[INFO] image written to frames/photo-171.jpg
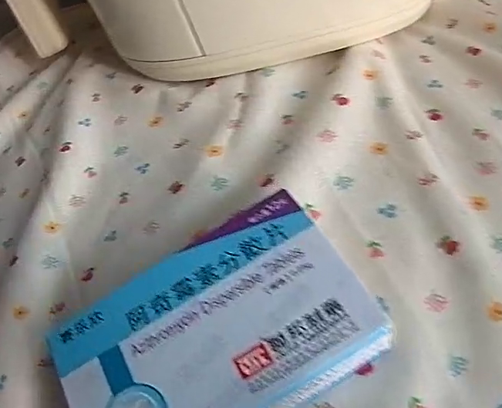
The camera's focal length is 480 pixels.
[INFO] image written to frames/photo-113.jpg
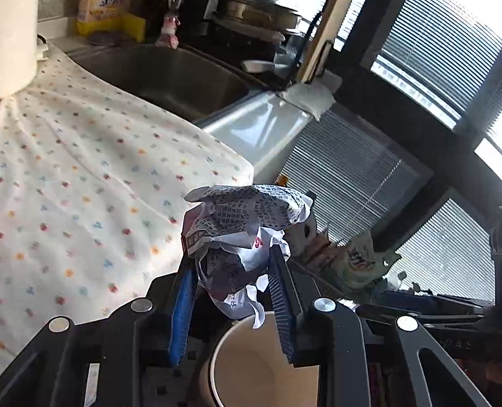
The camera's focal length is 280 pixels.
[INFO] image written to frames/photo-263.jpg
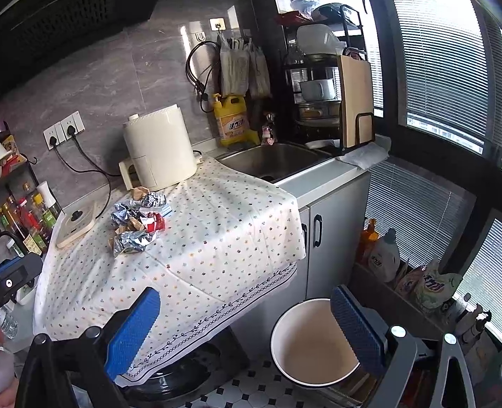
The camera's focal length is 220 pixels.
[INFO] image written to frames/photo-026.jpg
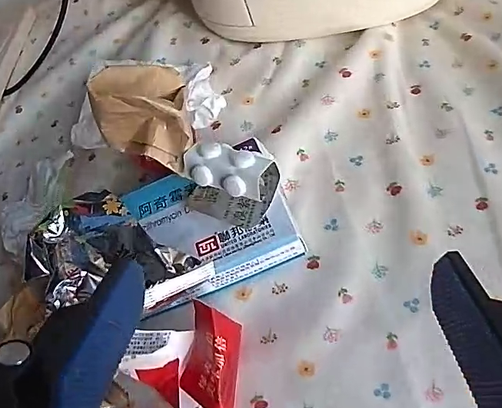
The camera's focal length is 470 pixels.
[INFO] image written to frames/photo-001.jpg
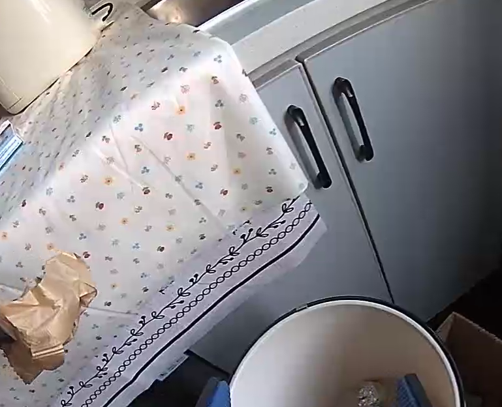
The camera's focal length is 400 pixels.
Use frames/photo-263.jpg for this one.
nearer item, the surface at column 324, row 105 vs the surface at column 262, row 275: the surface at column 262, row 275
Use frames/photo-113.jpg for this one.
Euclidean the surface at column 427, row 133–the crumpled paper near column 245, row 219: 788 millimeters
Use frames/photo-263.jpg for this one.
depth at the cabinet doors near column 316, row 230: 628 millimeters
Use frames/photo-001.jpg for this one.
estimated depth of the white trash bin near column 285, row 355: 425 millimeters
